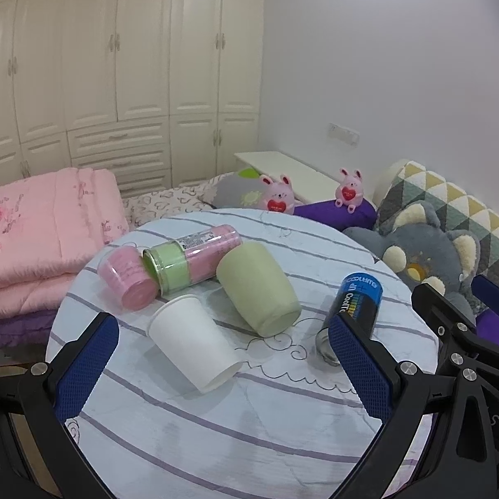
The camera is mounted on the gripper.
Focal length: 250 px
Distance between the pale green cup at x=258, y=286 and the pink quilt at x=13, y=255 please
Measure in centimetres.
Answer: 76.9
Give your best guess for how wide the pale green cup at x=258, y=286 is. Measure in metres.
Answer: 0.070
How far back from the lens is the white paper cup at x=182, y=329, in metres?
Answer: 0.229
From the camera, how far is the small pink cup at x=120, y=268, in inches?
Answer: 11.8
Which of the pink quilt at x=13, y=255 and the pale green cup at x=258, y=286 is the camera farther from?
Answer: pink quilt
